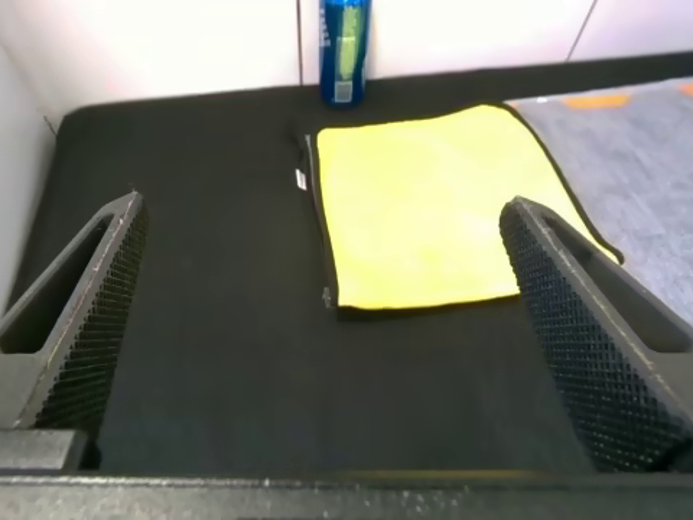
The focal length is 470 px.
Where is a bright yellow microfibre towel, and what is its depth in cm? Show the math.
Position in the image: (420, 178)
Edge pixels: (326, 226), (565, 190)
Apparent size = sqrt((565 - 326)**2 + (226 - 190)**2) = 242 px
Real size ~ 28.5 cm
Depth = focal length * real size / apparent size = 470 * 28.5 / 242 = 55.4 cm
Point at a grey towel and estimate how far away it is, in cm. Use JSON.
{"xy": [651, 153], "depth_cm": 58.3}
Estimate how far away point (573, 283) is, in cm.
9.0
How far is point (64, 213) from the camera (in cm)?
59.9
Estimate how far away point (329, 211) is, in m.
0.555
